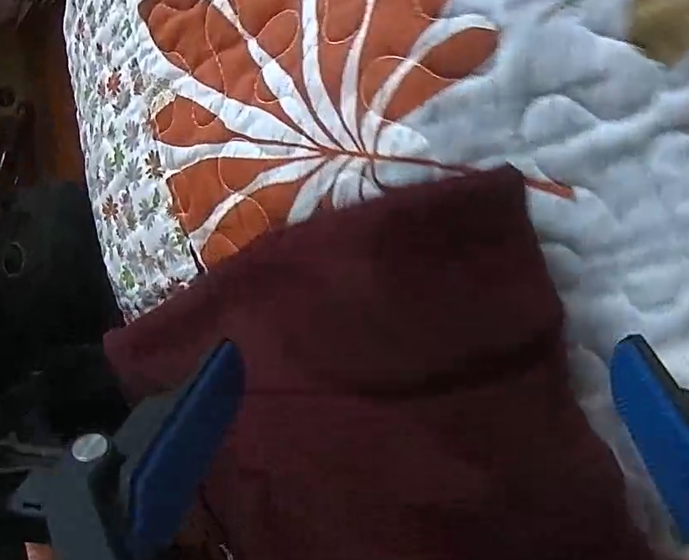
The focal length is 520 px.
Question: Quick one: depth of the surface at (x=634, y=502)?
Answer: 14.2 cm

Question: Depth estimate for the surface at (x=559, y=330), please.
Answer: 14.0 cm

Question: What is the depth value of the quilt at (x=677, y=127)?
Answer: 10.7 cm

Question: Let me check the distance from the surface at (x=357, y=171) to the quilt at (x=677, y=127).
Answer: 9.3 cm

Question: what is distance of the surface at (x=101, y=363) to the camera
Answer: 24.5 cm

Question: Does the surface at (x=357, y=171) lie beyond 10 cm of the camera? Write 1 for yes and 0 for no.
Answer: 1

Question: What is the distance between the surface at (x=634, y=502) and the surface at (x=101, y=363), measured point to point?
Answer: 24.5 cm

